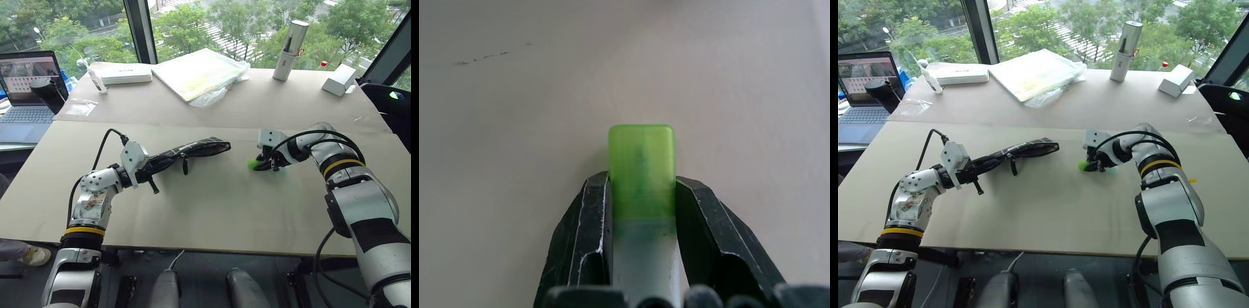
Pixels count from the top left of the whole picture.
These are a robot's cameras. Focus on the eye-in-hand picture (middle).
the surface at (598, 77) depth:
11.2 centimeters
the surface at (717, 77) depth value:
11.7 centimeters
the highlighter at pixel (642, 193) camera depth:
8.8 centimeters
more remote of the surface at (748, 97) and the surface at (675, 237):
The surface at (748, 97)
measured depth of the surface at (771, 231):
10.6 centimeters
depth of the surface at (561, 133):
10.7 centimeters
